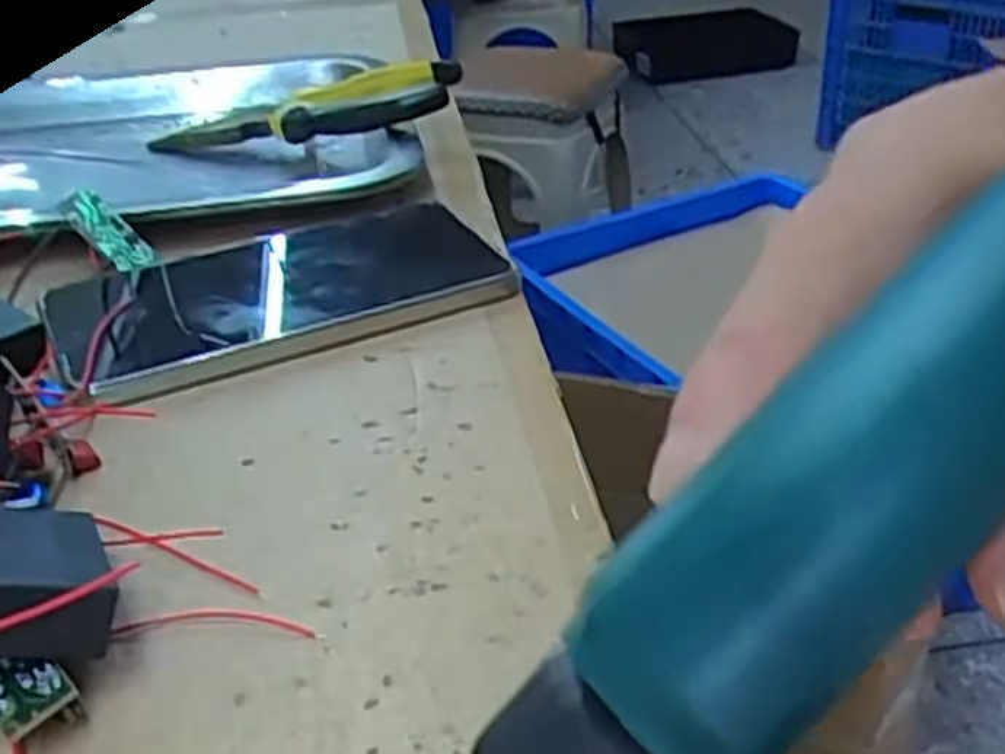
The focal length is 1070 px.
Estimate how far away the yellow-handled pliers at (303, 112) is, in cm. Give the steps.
Opposite edges: (147, 149), (461, 70)
Real size across the view: about 16.0 cm
Size in pixels = sqrt((461 - 147)^2 + (149 - 70)^2) = 324 px
Distance = focal length * real size / size in pixels = 1070 * 16.0 / 324 = 52.8 cm
